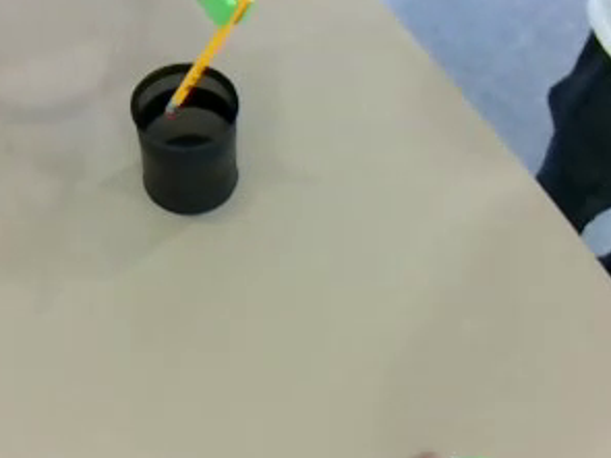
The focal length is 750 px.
1. What's the z-distance of pixel x=520, y=260 from the camera?
(A) 24.8in (B) 82.7in (C) 13.6in (D) 45.3in
A
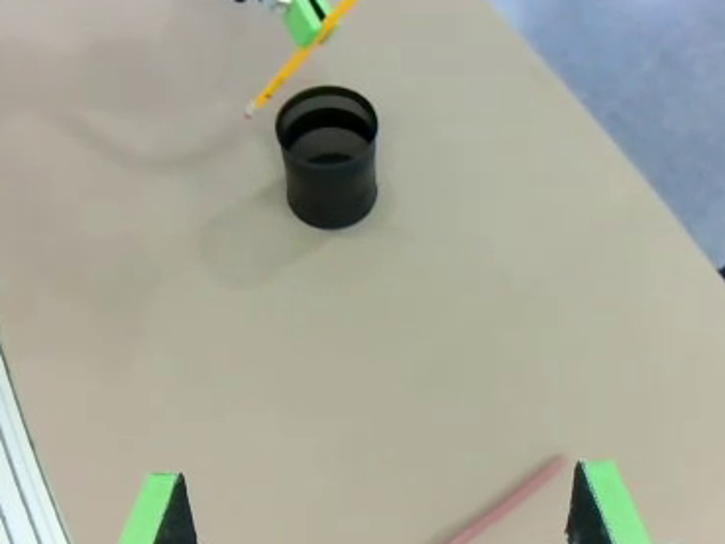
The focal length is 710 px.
2. What's the z-distance of pixel x=667, y=301 from the camera?
(A) 37.6in (B) 60.5in (C) 97.2in (D) 23.4in
D
